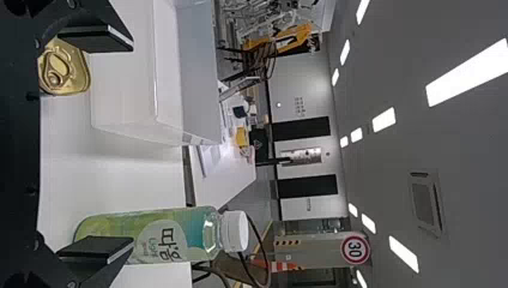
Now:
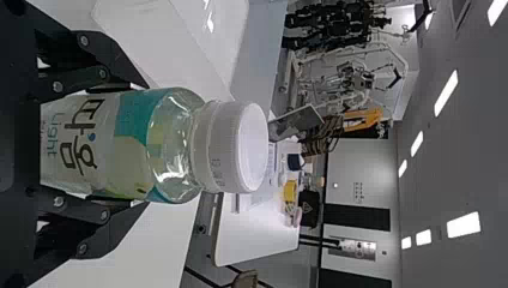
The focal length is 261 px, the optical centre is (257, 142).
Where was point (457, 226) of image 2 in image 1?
[379, 121]
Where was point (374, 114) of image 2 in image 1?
[304, 30]
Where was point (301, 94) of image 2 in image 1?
[229, 22]
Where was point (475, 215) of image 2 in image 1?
[391, 110]
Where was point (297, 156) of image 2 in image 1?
[242, 107]
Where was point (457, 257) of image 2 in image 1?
[380, 145]
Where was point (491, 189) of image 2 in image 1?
[402, 86]
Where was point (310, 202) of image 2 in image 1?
[260, 138]
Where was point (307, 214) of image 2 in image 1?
[259, 149]
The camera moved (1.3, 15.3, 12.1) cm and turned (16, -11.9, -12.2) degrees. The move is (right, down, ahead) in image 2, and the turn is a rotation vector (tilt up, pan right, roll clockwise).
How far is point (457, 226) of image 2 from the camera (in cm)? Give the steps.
In image 1: (379, 121)
Lens distortion: small
Corrected for the turn = (379, 121) rotated by (-16, 11.9, 12.2) degrees = (453, 234)
Disparity in y = 234 − 226 = 8 px, too small to triangulate
Depth by eye ≈ 399.2 cm
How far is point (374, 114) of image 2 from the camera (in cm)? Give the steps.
In image 1: (304, 30)
Lens distortion: small
Corrected for the turn = (304, 30) rotated by (-16, 11.9, 12.2) degrees = (373, 122)
Disparity in y = 122 − 114 = 8 px, too small to triangulate
Depth by eye ≈ 565.8 cm
